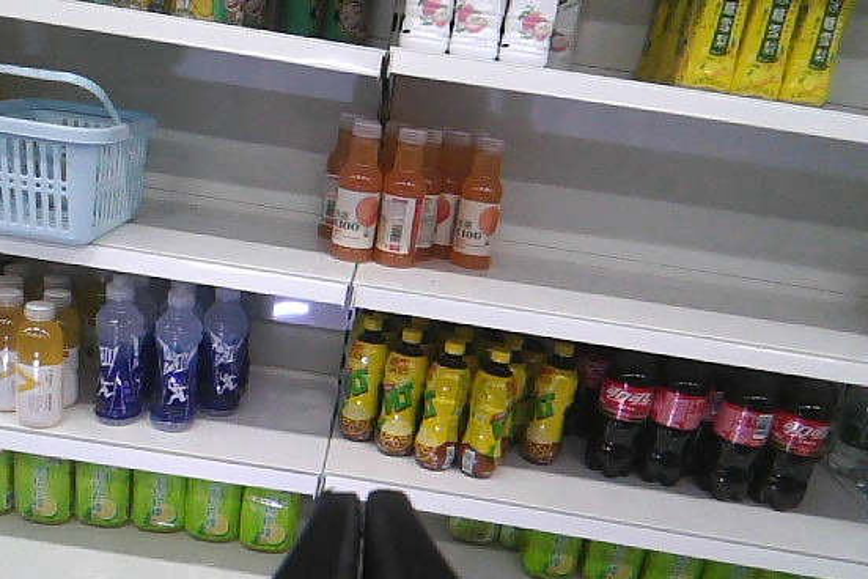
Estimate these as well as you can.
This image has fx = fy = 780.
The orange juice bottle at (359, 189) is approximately 6 cm in width.
